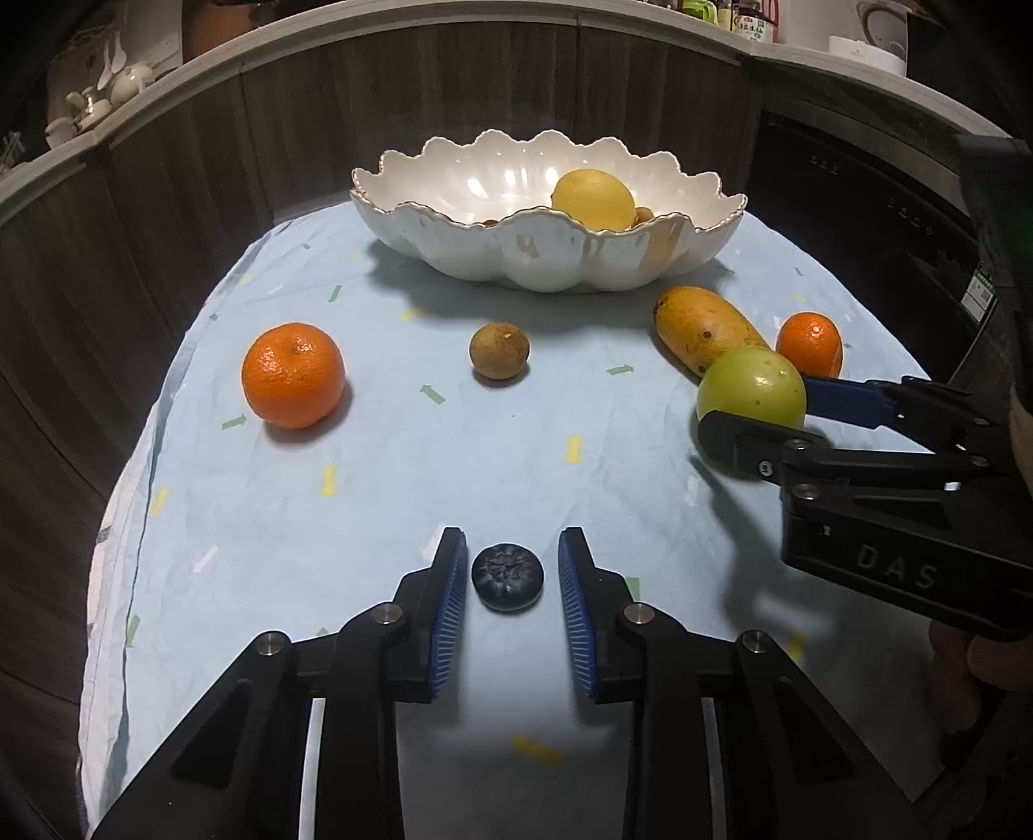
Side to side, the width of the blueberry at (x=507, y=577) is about 21 millimetres.
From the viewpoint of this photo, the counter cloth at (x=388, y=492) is 140 millimetres away.
